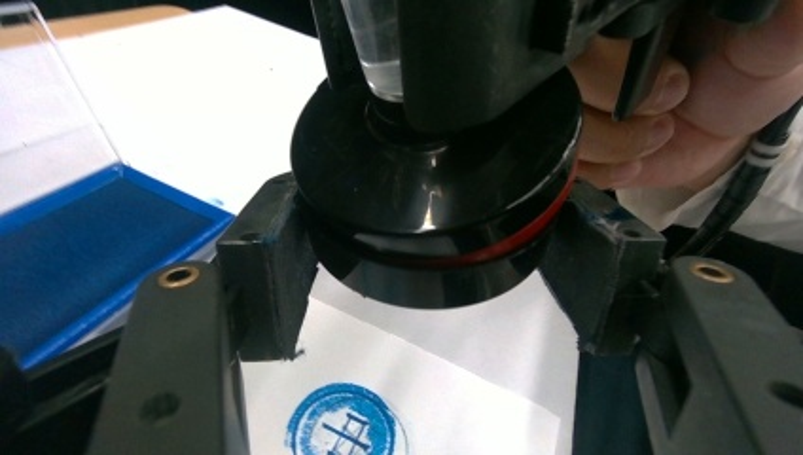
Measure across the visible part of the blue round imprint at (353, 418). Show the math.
Real span ≈ 4.2 cm
Edge pixels: (292, 418), (394, 418)
Span in pixels = 394 − 292 = 102 px
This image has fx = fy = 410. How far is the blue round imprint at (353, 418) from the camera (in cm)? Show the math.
Depth = focal length × real span ÷ span in pixels = 410 × 4.2 ÷ 102 = 16.9 cm
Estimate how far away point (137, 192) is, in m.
0.224
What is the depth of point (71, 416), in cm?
5.3
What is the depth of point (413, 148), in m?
0.074
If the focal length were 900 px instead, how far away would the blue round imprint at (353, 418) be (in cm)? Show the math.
Depth = focal length × real span ÷ span in pixels = 900 × 4.2 ÷ 102 = 37.1 cm
